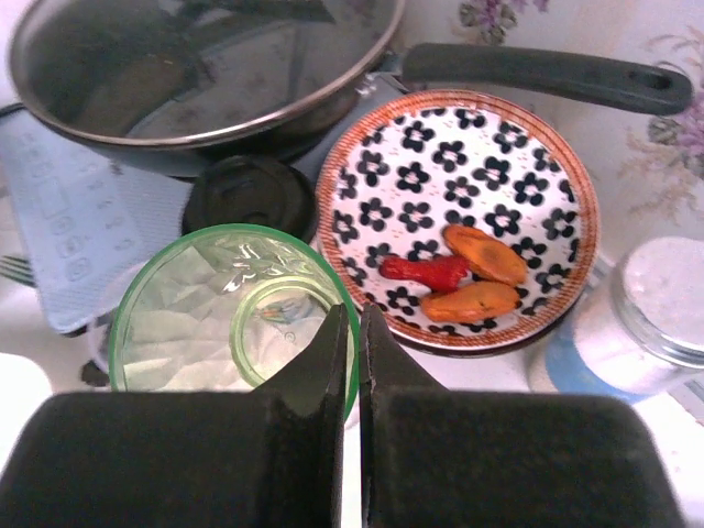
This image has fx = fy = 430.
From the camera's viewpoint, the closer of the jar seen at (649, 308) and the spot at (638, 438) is the spot at (638, 438).
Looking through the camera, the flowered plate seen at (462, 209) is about 337 millimetres away.
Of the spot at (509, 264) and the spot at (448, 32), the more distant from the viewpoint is the spot at (448, 32).
